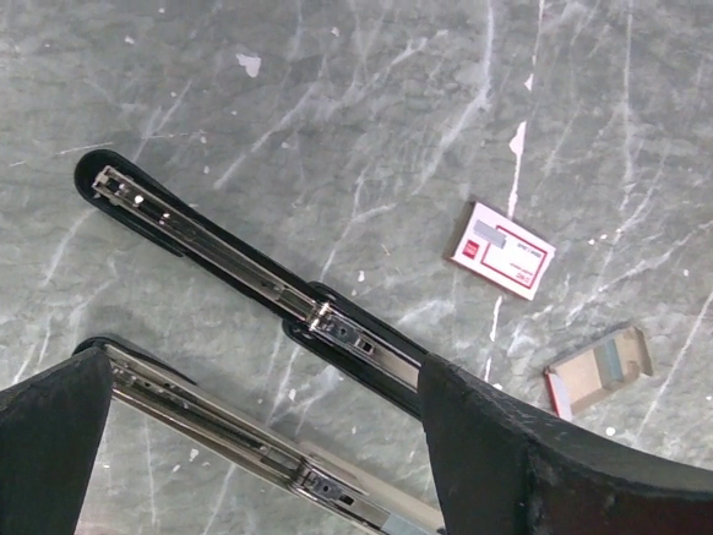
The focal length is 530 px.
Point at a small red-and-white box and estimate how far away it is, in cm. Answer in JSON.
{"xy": [500, 250], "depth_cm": 33.2}
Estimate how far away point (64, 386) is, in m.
0.118
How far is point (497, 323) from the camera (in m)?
0.353
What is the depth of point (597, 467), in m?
0.072
